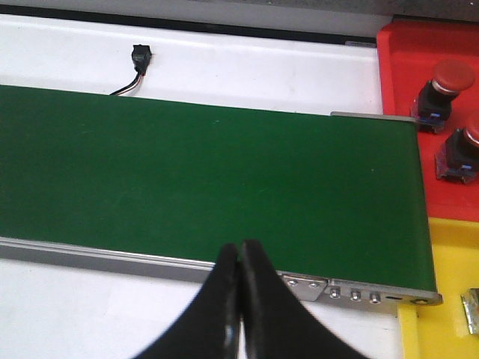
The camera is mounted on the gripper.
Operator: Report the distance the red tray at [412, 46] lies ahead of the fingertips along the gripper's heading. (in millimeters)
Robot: 373 mm
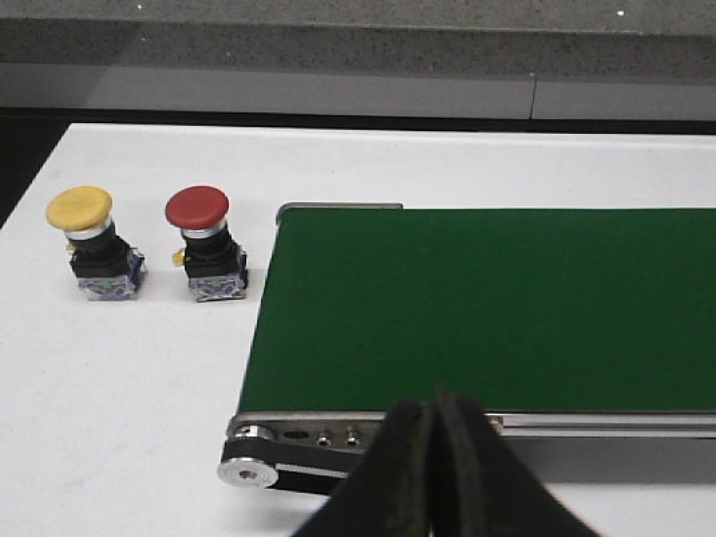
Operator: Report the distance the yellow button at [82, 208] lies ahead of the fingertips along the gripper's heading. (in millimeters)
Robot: 306 mm
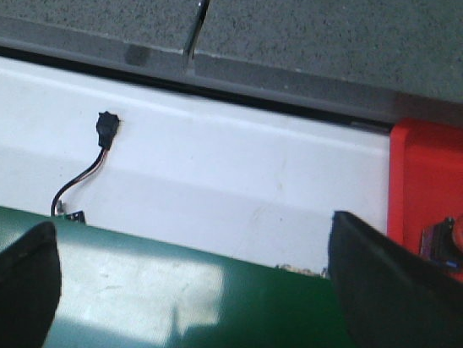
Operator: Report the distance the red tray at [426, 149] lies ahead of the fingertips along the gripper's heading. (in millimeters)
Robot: 287 mm
